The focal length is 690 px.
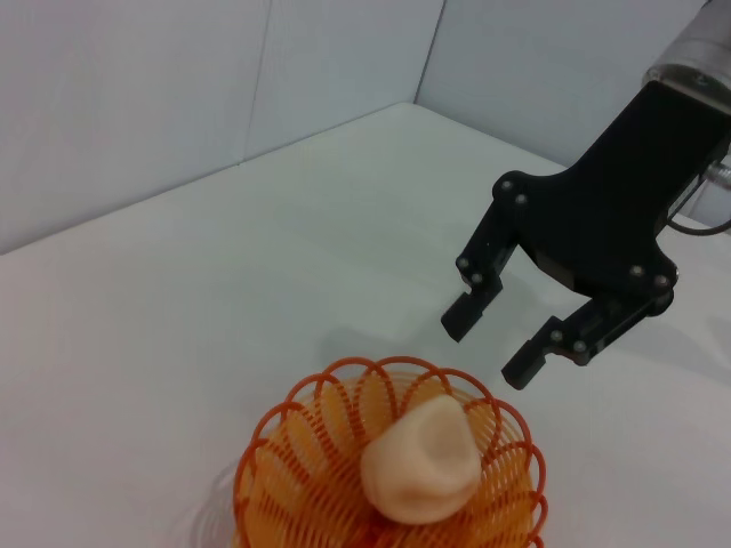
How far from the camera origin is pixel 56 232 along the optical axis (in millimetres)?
500

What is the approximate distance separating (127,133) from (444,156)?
417 mm

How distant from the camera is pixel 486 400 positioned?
1.257 ft

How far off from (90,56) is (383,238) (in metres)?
0.28

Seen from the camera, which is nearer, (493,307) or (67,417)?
(67,417)

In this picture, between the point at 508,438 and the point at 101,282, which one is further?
the point at 101,282

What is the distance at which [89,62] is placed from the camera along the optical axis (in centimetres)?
44.7

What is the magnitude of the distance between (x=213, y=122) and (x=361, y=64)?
0.818 feet

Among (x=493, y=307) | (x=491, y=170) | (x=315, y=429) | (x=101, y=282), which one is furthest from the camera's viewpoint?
(x=491, y=170)

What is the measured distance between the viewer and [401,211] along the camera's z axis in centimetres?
67.0

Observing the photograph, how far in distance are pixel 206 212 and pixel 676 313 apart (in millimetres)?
431

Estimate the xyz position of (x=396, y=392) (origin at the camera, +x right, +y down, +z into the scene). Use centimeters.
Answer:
(2.1, 6.3, 38.1)

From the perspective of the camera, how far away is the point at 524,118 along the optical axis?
35.97 inches

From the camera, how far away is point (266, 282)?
0.51 m

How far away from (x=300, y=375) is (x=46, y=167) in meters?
0.22

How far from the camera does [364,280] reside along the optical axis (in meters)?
0.55

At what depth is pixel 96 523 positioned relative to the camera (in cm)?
32.1

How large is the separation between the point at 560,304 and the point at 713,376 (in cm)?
13.1

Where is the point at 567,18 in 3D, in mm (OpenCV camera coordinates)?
(252, -311, 845)

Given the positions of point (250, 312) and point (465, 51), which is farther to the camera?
point (465, 51)

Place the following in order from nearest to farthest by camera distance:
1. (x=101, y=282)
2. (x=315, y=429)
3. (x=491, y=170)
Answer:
(x=315, y=429) < (x=101, y=282) < (x=491, y=170)

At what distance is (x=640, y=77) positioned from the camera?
831 millimetres

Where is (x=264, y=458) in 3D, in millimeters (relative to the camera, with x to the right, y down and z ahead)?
(-43, 84, 321)
